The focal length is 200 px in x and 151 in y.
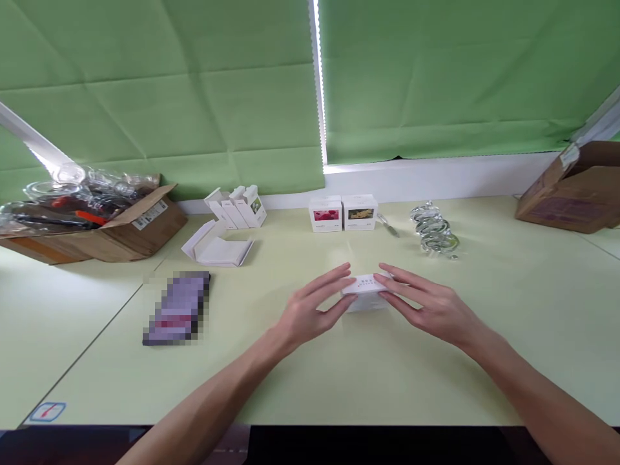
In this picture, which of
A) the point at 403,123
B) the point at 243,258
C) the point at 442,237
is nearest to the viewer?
the point at 442,237

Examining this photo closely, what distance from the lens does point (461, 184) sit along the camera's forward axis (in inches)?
22.58

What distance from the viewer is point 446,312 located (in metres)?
0.23

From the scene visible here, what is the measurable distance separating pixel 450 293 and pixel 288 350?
8.83 inches

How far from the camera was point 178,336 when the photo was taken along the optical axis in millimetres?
370

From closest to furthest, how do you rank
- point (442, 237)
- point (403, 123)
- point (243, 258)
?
1. point (442, 237)
2. point (243, 258)
3. point (403, 123)

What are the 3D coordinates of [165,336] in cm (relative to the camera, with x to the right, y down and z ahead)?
(-24.4, 23.3, 36.2)

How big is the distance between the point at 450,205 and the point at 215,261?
26.40 inches

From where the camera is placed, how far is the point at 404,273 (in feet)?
0.93

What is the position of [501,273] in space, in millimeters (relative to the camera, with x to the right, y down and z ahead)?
(408, 115, 421)

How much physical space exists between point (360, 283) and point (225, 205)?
410 millimetres

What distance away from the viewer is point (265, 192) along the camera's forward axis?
1.930 feet

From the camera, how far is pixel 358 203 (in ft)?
1.58

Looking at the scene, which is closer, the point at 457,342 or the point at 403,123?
the point at 457,342

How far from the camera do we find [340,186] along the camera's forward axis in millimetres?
575

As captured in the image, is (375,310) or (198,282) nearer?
(375,310)

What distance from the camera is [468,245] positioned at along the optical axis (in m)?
0.46

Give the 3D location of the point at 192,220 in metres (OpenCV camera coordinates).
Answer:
(-0.372, -0.049, 0.665)

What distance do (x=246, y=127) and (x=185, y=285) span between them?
48.8 cm

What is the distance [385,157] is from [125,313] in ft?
2.63

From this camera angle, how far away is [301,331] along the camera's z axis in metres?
0.26

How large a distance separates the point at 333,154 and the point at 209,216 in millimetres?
462

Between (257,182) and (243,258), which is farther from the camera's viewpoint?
(257,182)
